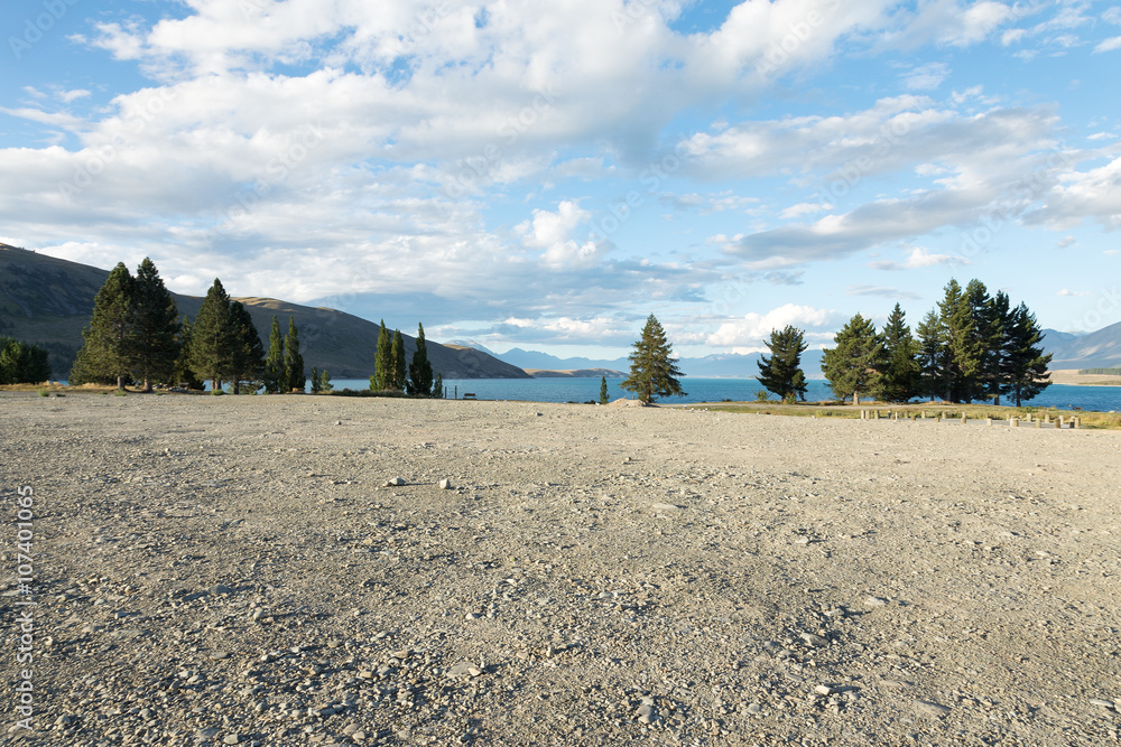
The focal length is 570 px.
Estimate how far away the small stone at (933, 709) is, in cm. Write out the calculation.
Endpoints: (912, 704), (948, 712)
Real span ≈ 23.8 cm
Span in the image = √((948 - 912)² + (712 - 704)²) = 37 px
Depth = focal length × real span / span in the image = 570 × 23.8 / 37 = 366.6 cm
